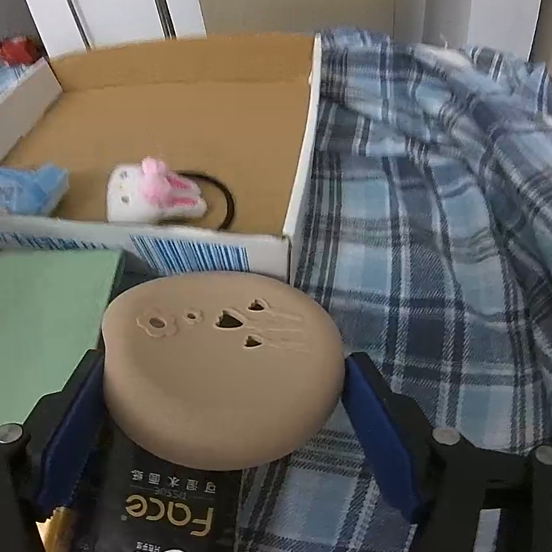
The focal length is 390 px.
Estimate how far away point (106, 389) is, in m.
0.10
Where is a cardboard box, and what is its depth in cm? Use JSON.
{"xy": [303, 150], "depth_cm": 15.9}
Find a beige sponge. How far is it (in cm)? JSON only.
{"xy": [225, 370], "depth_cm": 10.6}
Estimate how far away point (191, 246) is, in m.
0.15
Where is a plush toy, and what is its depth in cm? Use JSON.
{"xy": [156, 200], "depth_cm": 17.7}
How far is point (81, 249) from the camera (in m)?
0.17
